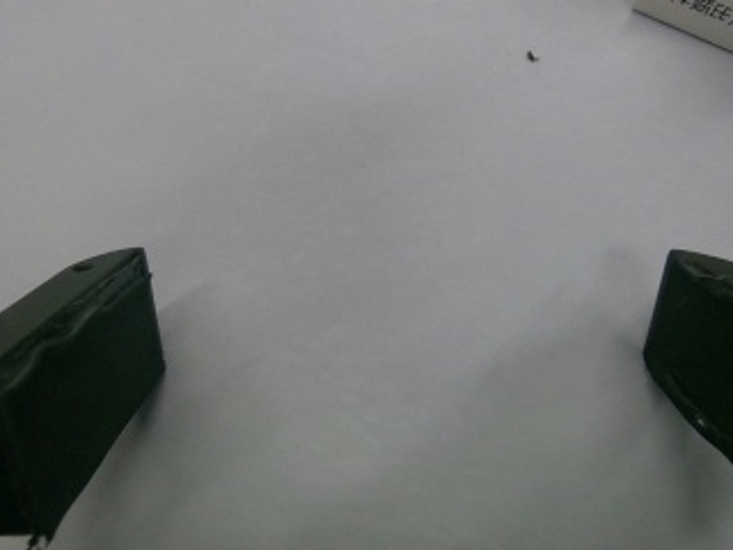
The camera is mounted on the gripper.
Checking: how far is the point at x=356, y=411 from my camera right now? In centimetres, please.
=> 9.1 cm.
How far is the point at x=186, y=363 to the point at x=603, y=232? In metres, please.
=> 0.089 m.
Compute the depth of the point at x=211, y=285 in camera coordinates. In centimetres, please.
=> 10.1 cm.
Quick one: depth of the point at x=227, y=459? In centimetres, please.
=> 8.8 cm.
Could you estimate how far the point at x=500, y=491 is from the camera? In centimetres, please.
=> 8.6 cm.
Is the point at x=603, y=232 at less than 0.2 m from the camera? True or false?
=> True.
